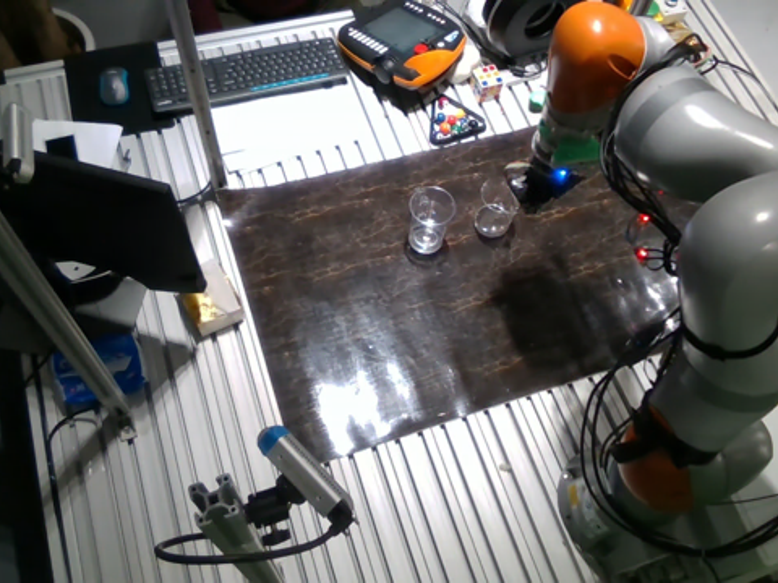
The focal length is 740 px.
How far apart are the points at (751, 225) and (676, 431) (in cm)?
31.5
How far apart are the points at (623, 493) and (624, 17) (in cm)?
63.3
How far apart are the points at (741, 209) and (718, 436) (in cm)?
30.9
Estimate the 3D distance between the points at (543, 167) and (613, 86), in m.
0.231
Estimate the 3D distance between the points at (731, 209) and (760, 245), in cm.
4.8
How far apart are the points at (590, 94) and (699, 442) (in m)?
0.476
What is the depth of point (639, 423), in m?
0.962
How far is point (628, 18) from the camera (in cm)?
97.1
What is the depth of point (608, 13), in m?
0.953
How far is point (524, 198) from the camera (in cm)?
128.5
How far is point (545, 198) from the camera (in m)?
1.303
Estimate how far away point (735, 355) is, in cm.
79.6
